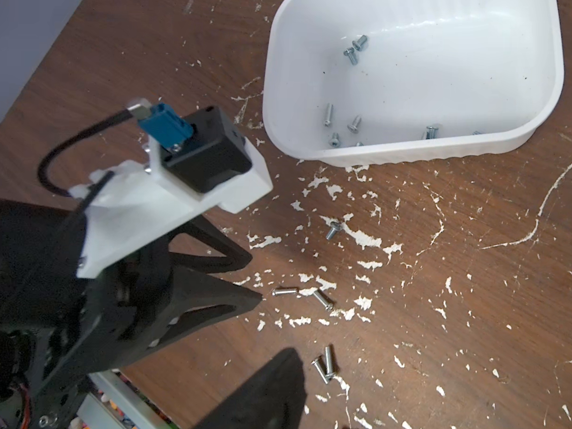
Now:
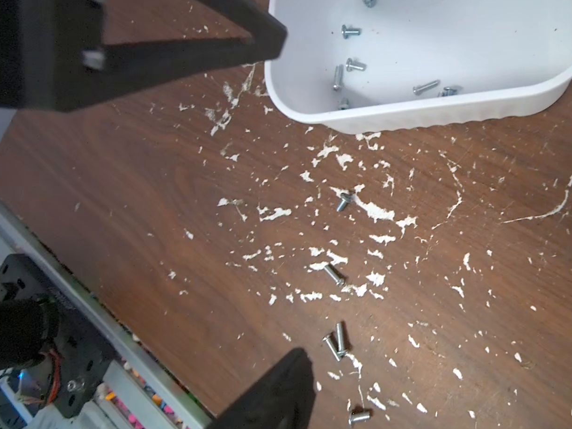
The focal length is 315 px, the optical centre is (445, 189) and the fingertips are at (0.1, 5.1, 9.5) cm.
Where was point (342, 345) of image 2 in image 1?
[331, 368]
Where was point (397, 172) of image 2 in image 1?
[384, 202]
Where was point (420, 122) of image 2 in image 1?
[406, 158]
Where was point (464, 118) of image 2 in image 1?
[446, 155]
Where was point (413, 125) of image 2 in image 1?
[399, 160]
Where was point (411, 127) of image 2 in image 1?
[398, 161]
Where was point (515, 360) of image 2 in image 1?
[493, 376]
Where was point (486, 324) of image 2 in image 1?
[467, 343]
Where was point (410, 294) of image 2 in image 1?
[396, 317]
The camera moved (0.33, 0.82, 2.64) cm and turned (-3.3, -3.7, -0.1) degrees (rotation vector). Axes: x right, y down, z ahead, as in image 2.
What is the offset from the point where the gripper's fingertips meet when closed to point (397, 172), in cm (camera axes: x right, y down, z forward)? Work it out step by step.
Same point in image 1: (384, 202)
Lens distortion: small, but non-square pixels can throw off triangulation
Estimated depth ≈ 27.6 cm
Right of the camera = (x - centre x) · depth / focal length = (397 - 445) · 27.6 / 315 = -4.2 cm
Down from the camera = (y - centre y) · depth / focal length = (172 - 189) · 27.6 / 315 = -1.5 cm
Offset = (right, down, depth) - fingertips = (-4.2, -1.5, 27.6) - (0.1, 5.1, 9.5) = (-4.3, -6.6, 18.1) cm
Between the fingers? no
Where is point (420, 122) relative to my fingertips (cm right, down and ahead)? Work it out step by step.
Same point in image 1: (406, 158)
Lens distortion: small, but non-square pixels can throw off triangulation
Estimated depth ≈ 25.0 cm
Right of the camera ≈ -2.0 cm
Down from the camera ≈ -5.0 cm
Offset = (right, down, depth) - fingertips = (-2.0, -5.0, 25.0) - (0.1, 5.1, 9.5) = (-2.1, -10.1, 15.5) cm
Between the fingers? no
